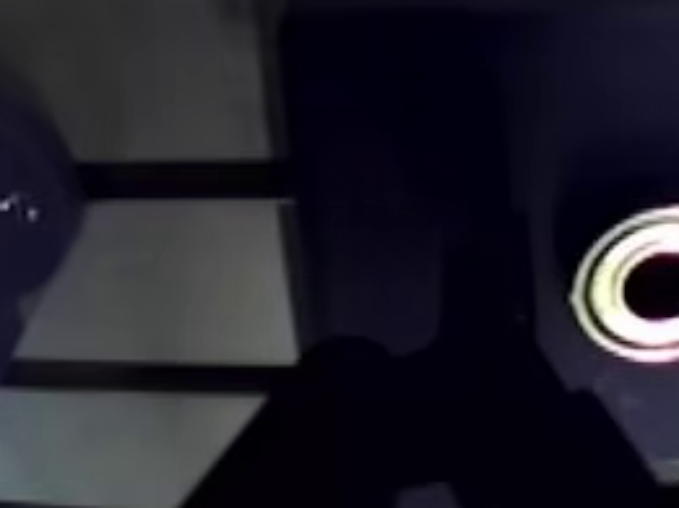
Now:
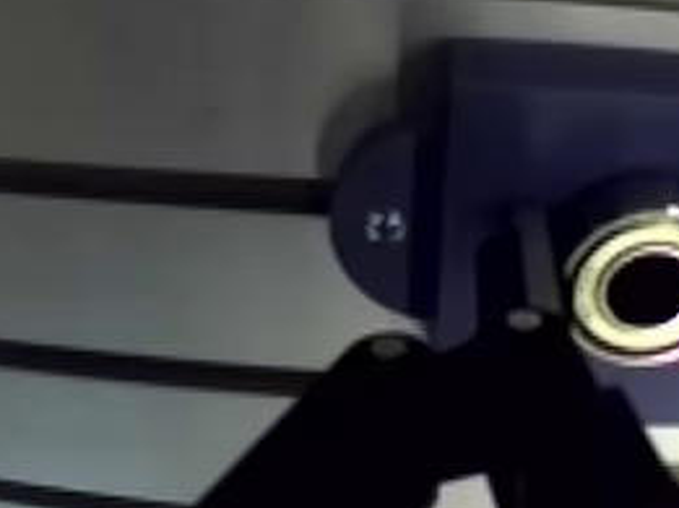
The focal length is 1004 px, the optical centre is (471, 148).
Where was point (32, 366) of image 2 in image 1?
out of view
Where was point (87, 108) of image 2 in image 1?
out of view
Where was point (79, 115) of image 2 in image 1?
out of view
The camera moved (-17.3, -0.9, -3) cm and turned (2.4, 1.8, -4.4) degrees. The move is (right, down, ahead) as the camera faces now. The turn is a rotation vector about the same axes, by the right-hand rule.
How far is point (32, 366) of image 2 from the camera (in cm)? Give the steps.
Match in image 1: out of view, so can't triangulate
Depth: about 22.8 cm
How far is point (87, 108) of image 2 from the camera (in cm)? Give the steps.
Match in image 1: out of view, so can't triangulate
Depth: about 19.7 cm
